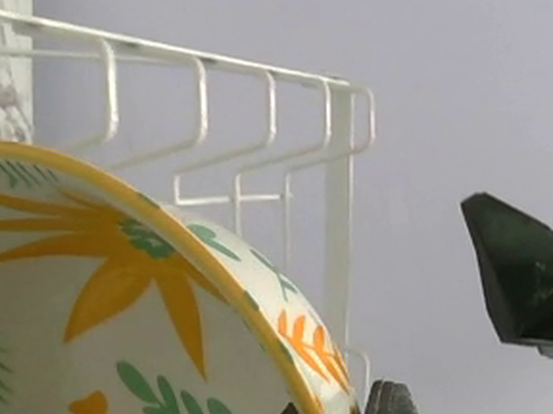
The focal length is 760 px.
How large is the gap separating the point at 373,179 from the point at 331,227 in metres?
0.333

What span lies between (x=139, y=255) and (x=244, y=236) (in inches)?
21.21

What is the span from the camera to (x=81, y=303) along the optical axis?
0.166 metres

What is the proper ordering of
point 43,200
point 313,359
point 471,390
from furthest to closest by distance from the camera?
1. point 471,390
2. point 43,200
3. point 313,359

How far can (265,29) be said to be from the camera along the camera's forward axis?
28.53 inches

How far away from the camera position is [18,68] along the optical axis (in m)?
0.615

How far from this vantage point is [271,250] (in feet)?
2.276

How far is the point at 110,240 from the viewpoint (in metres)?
0.156

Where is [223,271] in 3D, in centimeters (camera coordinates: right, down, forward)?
(-0.7, 0.9, 10.9)

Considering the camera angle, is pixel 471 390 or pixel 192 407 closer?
pixel 192 407

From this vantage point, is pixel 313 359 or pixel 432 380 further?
pixel 432 380

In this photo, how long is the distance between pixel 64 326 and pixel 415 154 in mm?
582

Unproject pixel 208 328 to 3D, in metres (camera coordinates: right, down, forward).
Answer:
(-0.014, 0.025, 0.157)

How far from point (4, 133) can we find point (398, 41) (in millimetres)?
362

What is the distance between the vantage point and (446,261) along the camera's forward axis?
2.311 ft

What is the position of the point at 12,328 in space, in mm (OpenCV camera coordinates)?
(-56, 26, 167)

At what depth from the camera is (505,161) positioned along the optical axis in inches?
28.34

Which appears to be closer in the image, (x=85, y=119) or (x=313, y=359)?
(x=313, y=359)

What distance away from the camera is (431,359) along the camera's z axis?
691 mm

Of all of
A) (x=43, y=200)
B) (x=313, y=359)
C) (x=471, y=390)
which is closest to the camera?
(x=313, y=359)

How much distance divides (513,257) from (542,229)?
2.4 centimetres

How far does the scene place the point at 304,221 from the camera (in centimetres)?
70.3

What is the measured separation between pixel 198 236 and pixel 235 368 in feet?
0.178
